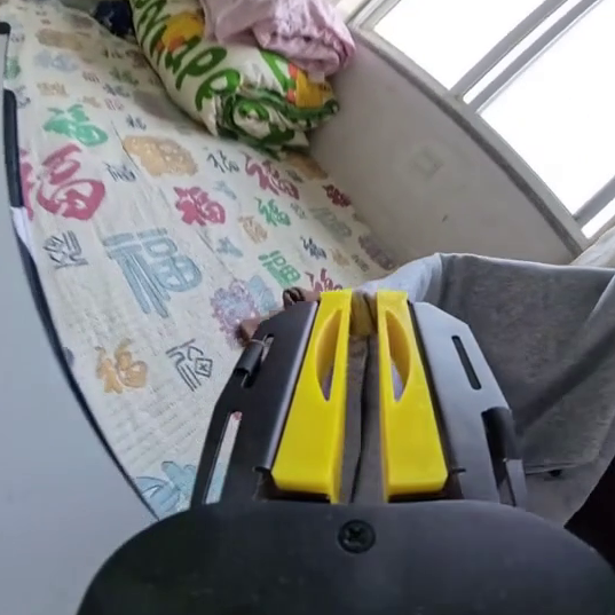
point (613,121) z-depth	0.864 metres
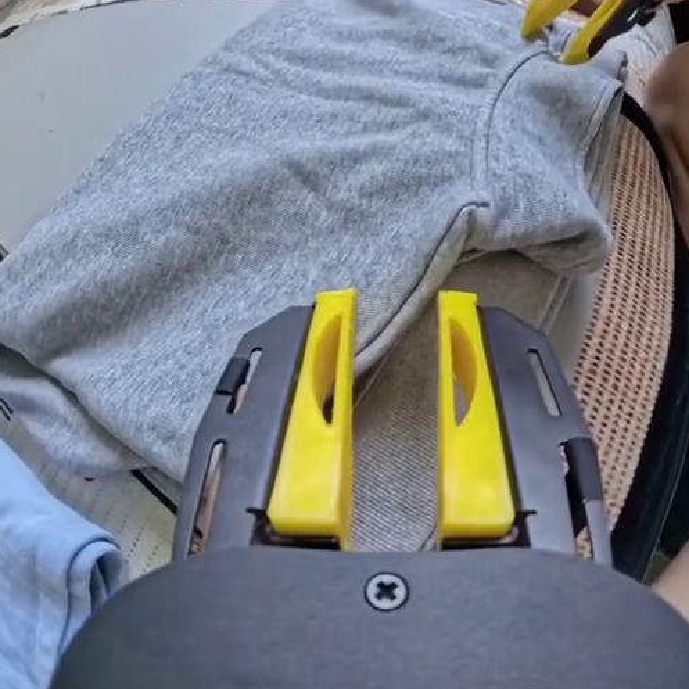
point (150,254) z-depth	0.257 metres
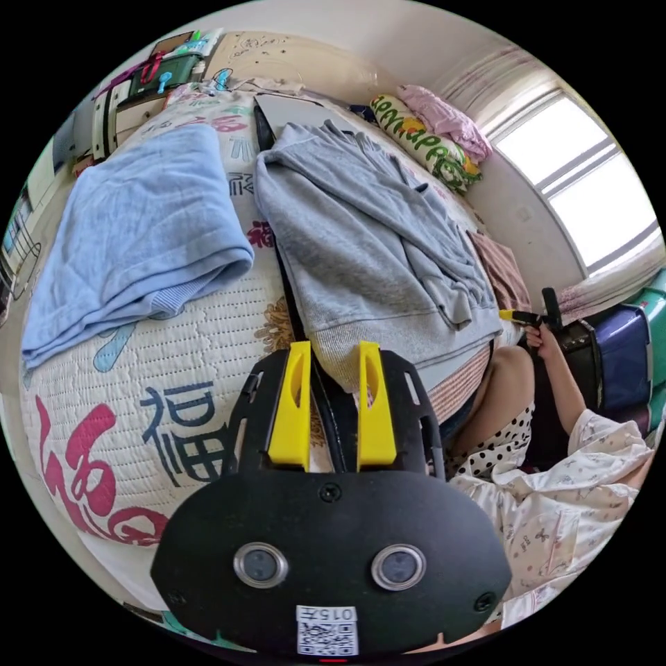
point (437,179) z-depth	1.107 metres
